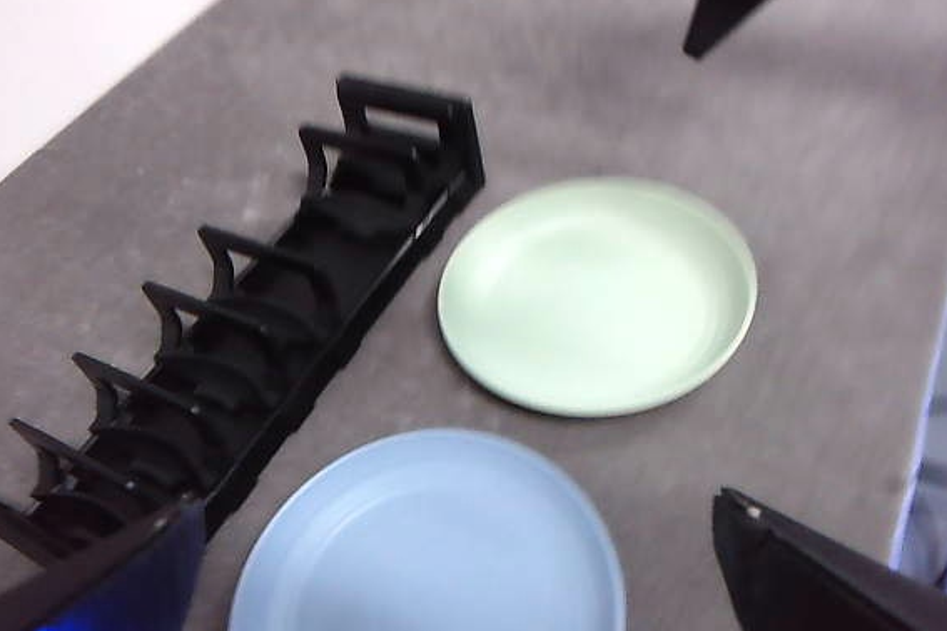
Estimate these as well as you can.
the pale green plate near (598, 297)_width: 0.206 meters
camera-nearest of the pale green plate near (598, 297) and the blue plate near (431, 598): The blue plate
